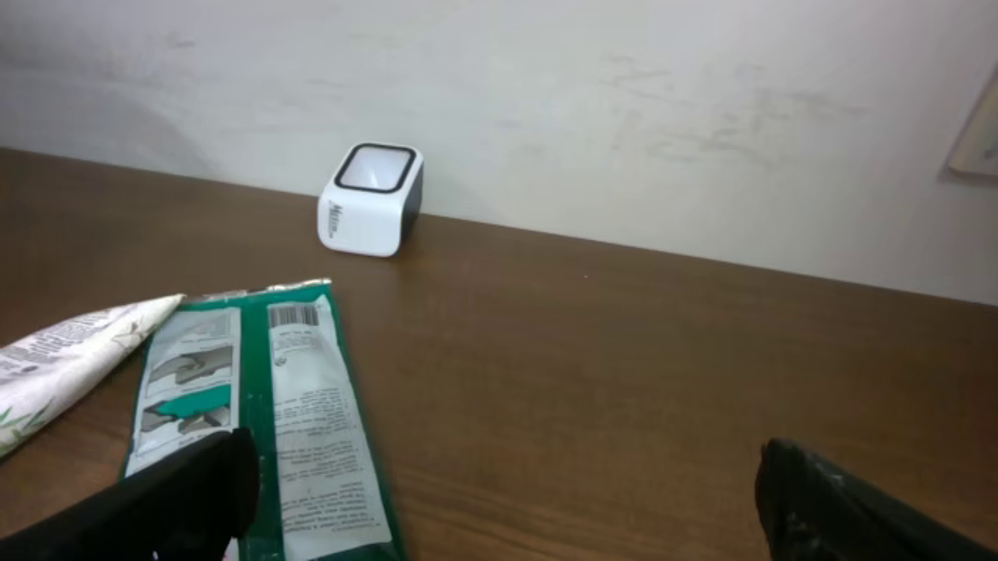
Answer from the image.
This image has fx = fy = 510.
Operator: Turned upside down by a half turn, would the image show the teal packet at (247, 363) in its right half?
Robot: yes
Operator: Suppose the arm on whichever side of the frame is closer handles the barcode at (289, 314). Is that the right-side arm?
Robot: no
Operator: If the teal packet at (247, 363) swapped spots with whatever lies at the centre of the frame, would the teal packet at (247, 363) head left or right?
Robot: right
